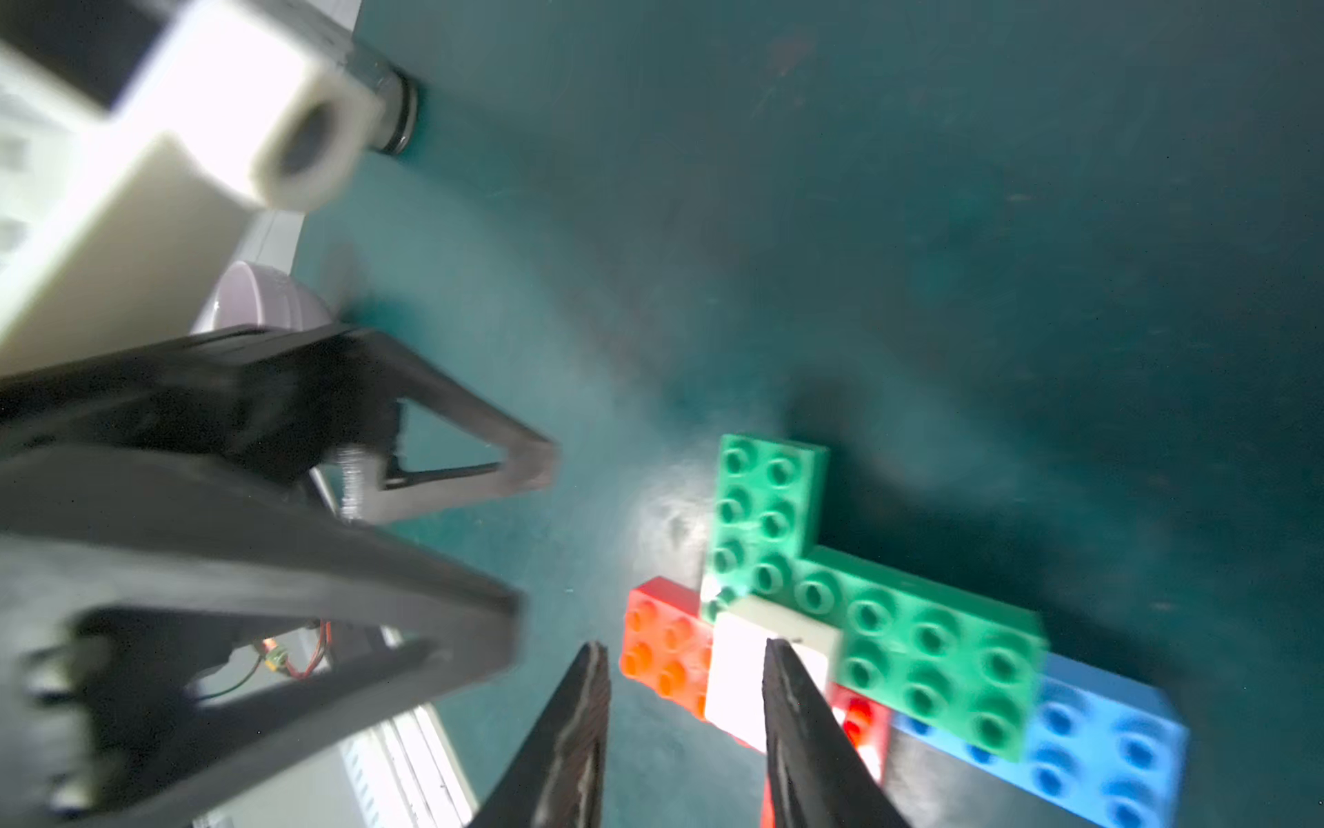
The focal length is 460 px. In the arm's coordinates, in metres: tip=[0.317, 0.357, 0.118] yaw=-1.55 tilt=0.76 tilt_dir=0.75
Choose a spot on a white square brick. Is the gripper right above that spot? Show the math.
White square brick: pixel (756, 619)
Where the gripper would land: (776, 591)
Gap right in the image ≈ -0.003 m
Gap up in the image ≈ -0.006 m
Image right, in the arm's axes = (cos(yaw), sin(yaw)) = (cos(-1.55), sin(-1.55)) = (0.021, -1.000)
Image up, in the arm's axes = (-sin(yaw), cos(yaw)) = (1.000, 0.021)
Move = gap right × image right + gap up × image up = -0.003 × (0.021, -1.000) + (-0.006) × (1.000, 0.021) = (-0.006, 0.003) m
New position = tip + move = (0.317, 0.357) + (-0.006, 0.003) = (0.311, 0.360) m
Distance to move = √((-0.006)² + 0.003²) = 0.007 m
Lined up (within 0.02 m)? 0.007 < 0.02, so yes
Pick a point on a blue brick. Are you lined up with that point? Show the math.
Blue brick: pixel (1105, 737)
Where the gripper would land: (776, 591)
Gap right in the image ≈ 0.081 m
Gap up in the image ≈ -0.026 m
Image right, in the arm's axes = (cos(yaw), sin(yaw)) = (cos(-1.55), sin(-1.55)) = (0.021, -1.000)
Image up, in the arm's axes = (-sin(yaw), cos(yaw)) = (1.000, 0.021)
Move = gap right × image right + gap up × image up = 0.081 × (0.021, -1.000) + (-0.026) × (1.000, 0.021) = (-0.024, -0.082) m
New position = tip + move = (0.317, 0.357) + (-0.024, -0.082) = (0.293, 0.275) m
Distance to move = √((-0.024)² + (-0.082)²) = 0.085 m
Lined up (within 0.02 m)? 0.085 ≥ 0.02, so no
